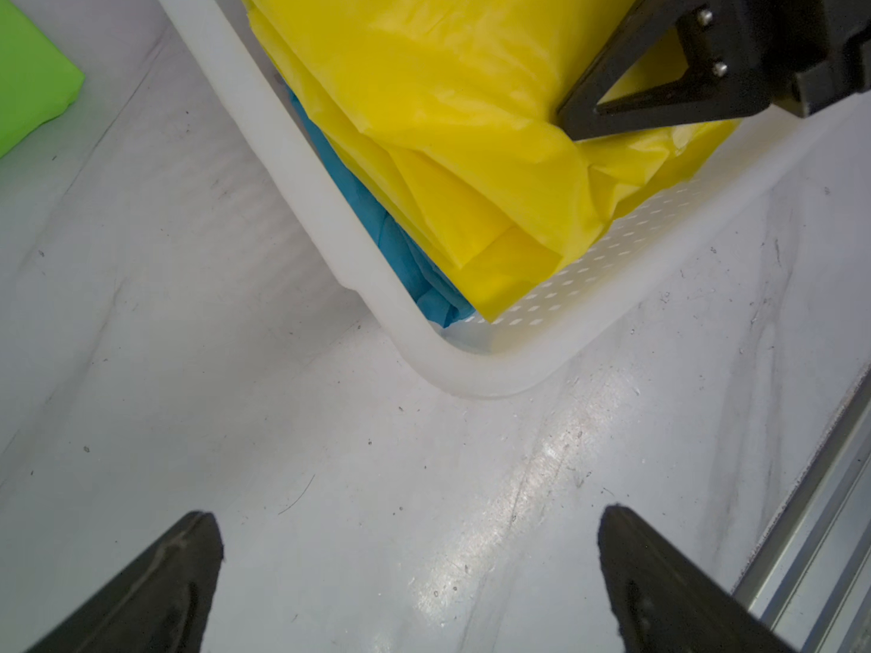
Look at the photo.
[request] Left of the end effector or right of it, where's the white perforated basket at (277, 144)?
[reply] left
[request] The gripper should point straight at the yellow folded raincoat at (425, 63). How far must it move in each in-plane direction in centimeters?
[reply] right 1.2 and up 9.3
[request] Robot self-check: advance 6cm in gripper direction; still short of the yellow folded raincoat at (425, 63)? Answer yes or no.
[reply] yes
